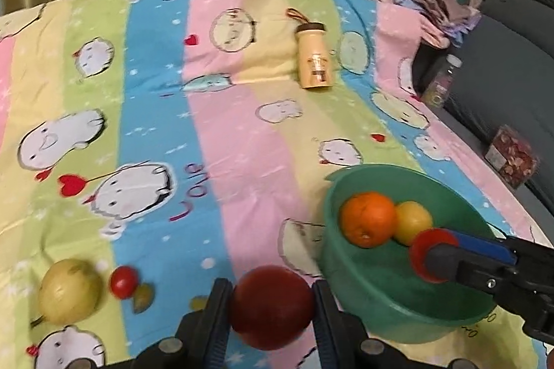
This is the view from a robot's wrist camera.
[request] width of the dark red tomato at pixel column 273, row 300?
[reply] ~3.0 cm.
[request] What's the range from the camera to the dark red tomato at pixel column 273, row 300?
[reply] ~10.3 cm.
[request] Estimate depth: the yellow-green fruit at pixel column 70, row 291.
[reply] ~21.4 cm.
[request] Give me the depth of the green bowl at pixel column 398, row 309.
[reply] ~20.1 cm.
